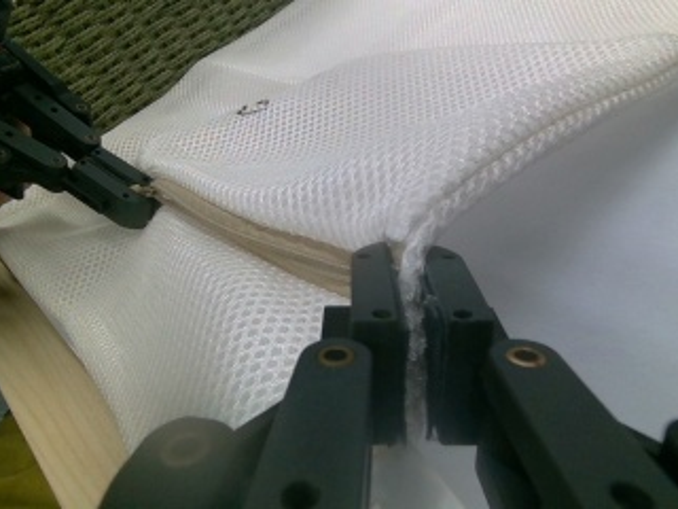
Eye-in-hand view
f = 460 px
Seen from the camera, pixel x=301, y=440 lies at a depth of 55 mm.
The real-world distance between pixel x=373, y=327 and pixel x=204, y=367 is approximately 91 mm.
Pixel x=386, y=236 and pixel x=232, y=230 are 91 mm apart.
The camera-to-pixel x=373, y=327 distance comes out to 77 mm.
